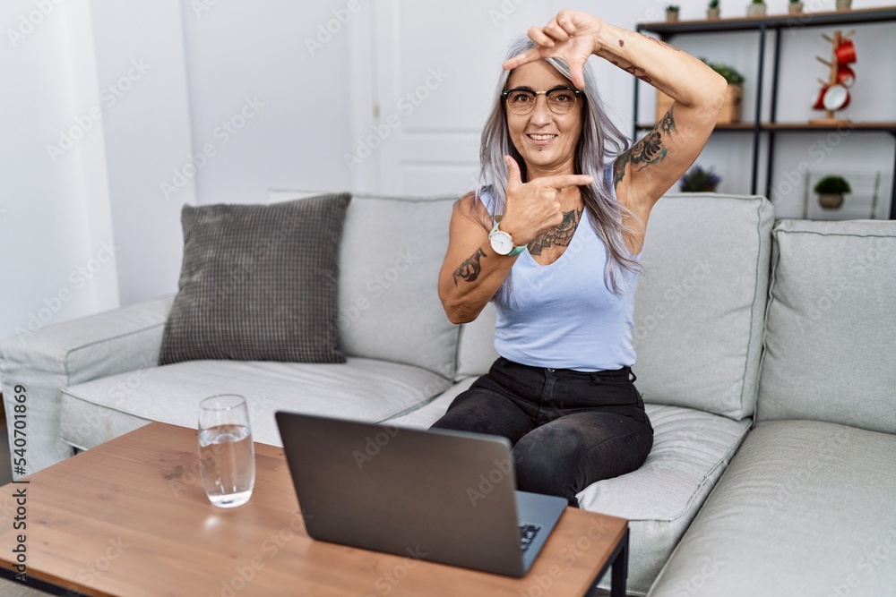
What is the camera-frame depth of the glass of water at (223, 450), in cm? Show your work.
Opposite edges: (221, 394), (231, 508)
Actual size across the line of sight ≈ 15.8 cm
Size in pixels = sqrt((231 - 221)^2 + (508 - 394)^2) = 114 px
Focal length ≈ 810 px
Distance from the camera = focal length * actual size / size in pixels = 810 * 15.8 / 114 = 112.3 cm
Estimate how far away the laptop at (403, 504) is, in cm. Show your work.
Opposite edges: (283, 451), (567, 504)
Actual size across the line of sight ≈ 34.4 cm
Size in pixels = sqrt((567 - 283)^2 + (504 - 451)^2) = 289 px
Distance from the camera = focal length * actual size / size in pixels = 810 * 34.4 / 289 = 96.4 cm
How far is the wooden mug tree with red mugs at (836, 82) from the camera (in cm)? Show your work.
Opposite edges: (839, 30), (831, 122)
Actual size across the line of sight ≈ 39.1 cm
Size in pixels = sqrt((839 - 831)^2 + (122 - 30)^2) = 92 px
Distance from the camera = focal length * actual size / size in pixels = 810 * 39.1 / 92 = 344.2 cm
